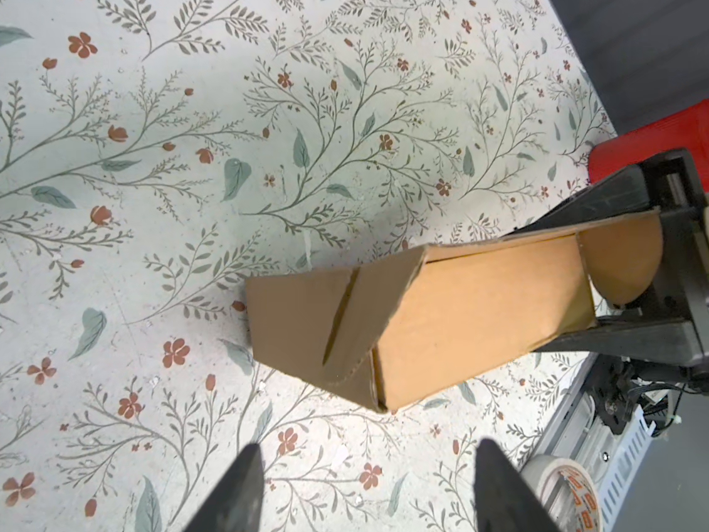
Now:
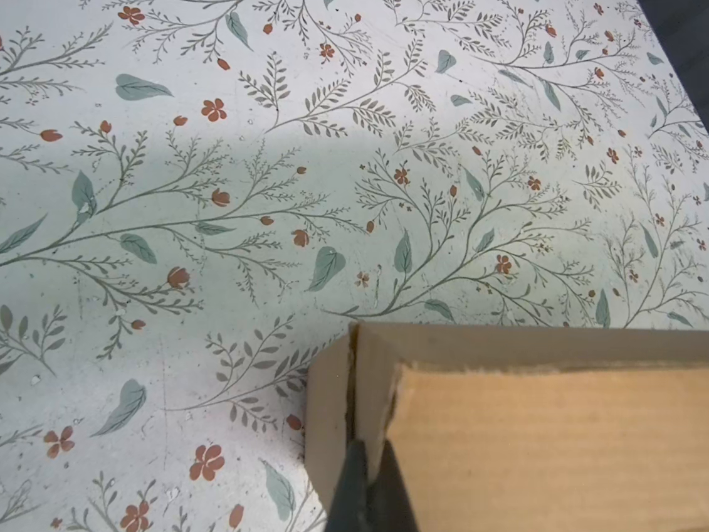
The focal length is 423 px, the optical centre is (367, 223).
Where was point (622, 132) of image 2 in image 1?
[472, 2]
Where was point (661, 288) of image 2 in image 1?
[511, 135]
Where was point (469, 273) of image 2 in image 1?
[359, 156]
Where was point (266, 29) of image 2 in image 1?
out of view
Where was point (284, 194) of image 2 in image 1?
[179, 118]
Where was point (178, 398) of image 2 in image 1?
[135, 312]
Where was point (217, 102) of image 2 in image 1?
[83, 36]
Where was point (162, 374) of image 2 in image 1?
[114, 298]
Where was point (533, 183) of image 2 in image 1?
[402, 64]
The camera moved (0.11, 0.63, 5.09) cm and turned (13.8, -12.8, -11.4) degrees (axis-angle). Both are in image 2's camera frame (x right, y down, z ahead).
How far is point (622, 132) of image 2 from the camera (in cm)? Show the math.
In image 1: (472, 2)
Lens distortion: small, but non-square pixels can throw off triangulation
Depth ≈ 47.0 cm
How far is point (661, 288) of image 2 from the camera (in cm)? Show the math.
In image 1: (511, 135)
Lens distortion: small
With the camera's turn undone = (511, 135) rotated by (-13.8, 12.8, 11.4) degrees = (630, 277)
Parallax in x = 630 - 661 = -31 px
Pixels from centre = 630 - 367 = 263 px
Depth = (focal length · move right - pixels from centre · move ahead) / parallax = (423 · 0.11 - 263 · 5.09) / (-31) = (46.53 - 1338.67) / (-31) = -1292.14 / (-31) = 41.7 cm
